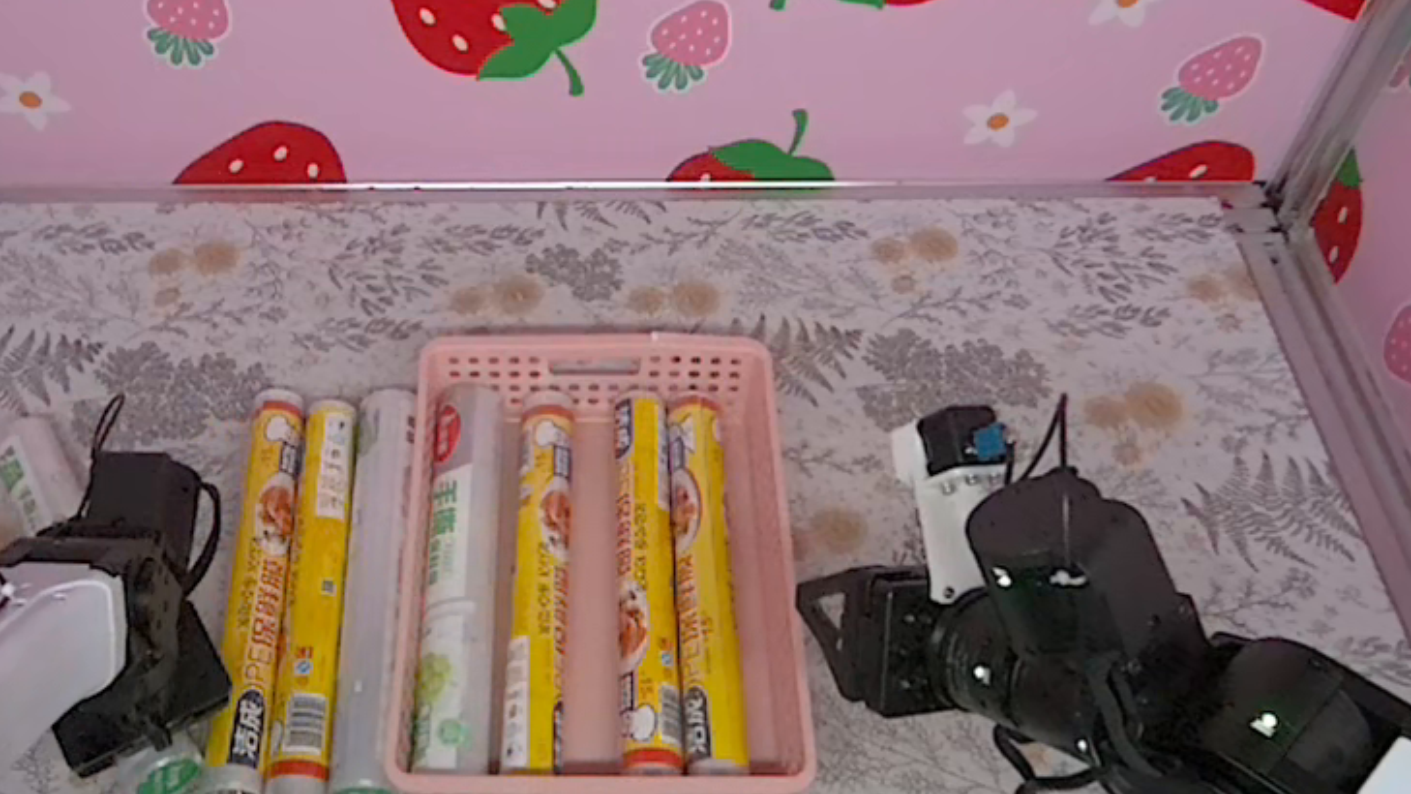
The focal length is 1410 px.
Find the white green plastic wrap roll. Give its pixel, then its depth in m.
(467, 516), 0.981 m
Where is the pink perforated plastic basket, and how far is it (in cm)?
(748, 370), 103.1 cm
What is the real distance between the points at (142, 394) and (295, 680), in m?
0.298
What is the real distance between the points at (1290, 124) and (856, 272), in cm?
40.8
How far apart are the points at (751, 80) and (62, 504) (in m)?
0.644
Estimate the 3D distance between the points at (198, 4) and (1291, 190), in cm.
95.9
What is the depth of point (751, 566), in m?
0.992
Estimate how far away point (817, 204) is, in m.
1.238
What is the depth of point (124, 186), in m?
1.263
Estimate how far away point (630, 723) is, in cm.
89.8
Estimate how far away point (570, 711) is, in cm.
92.4
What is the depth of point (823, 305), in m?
1.165
